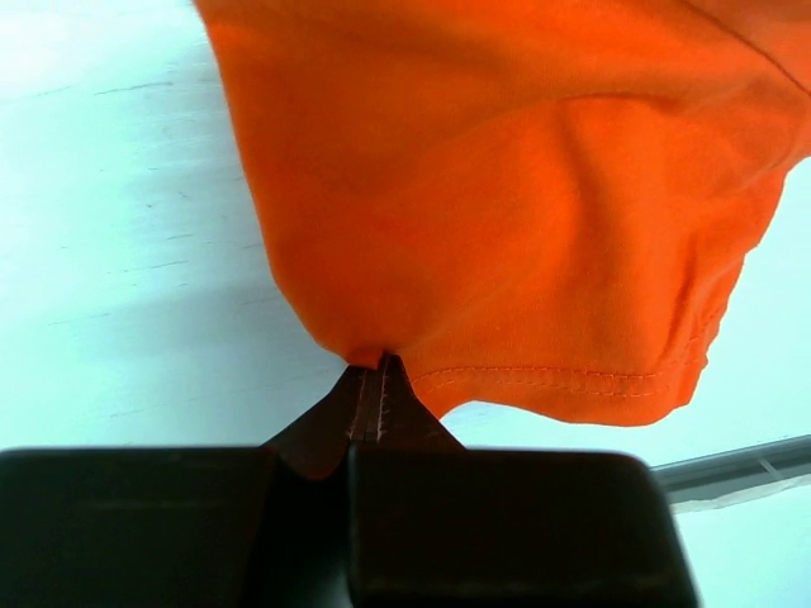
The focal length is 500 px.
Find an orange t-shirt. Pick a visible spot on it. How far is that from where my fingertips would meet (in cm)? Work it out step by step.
Where the fingertips would meet: pixel (377, 364), depth ≈ 14.9 cm
Orange t-shirt: pixel (516, 195), depth ≈ 12.7 cm
Forward = object depth - fingertip depth = 12.7 - 14.9 = -2.2 cm
Right of the fingertips ≈ 3.6 cm
Down from the fingertips ≈ -4.6 cm
Distance = sqrt(forward^2 + right^2 + down^2) = sqrt((-2.2)^2 + 3.6^2 + (-4.6)^2) = 6.2 cm
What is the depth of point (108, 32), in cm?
9.4
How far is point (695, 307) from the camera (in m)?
0.154
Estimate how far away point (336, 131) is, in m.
0.113
